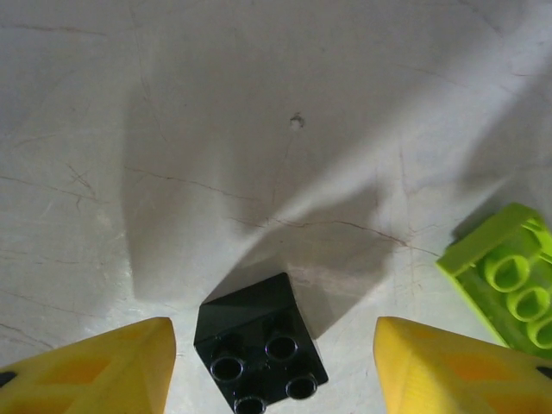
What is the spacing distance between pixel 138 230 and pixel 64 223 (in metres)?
0.021

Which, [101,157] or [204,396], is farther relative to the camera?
[204,396]

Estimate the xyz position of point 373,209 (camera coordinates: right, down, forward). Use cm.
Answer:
(3.3, 0.0, 10.8)

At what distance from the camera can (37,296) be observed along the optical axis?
0.345ft

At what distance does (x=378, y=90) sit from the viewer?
9.6 centimetres

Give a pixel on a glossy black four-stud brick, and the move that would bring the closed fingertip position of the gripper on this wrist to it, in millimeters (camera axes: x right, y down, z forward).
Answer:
[259,345], offset (-4, 4, 4)

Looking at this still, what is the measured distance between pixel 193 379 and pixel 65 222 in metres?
0.070

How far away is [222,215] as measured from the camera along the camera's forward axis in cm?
10.3

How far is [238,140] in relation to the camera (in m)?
0.097

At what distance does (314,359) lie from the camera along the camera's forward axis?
0.326 feet

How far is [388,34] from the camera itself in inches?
3.61

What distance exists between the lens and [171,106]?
92mm

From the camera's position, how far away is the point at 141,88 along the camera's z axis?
0.294ft

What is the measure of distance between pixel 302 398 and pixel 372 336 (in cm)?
3.8

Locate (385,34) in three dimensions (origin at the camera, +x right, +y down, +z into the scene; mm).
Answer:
(31, -47, 92)

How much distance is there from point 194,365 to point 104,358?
2.22 inches
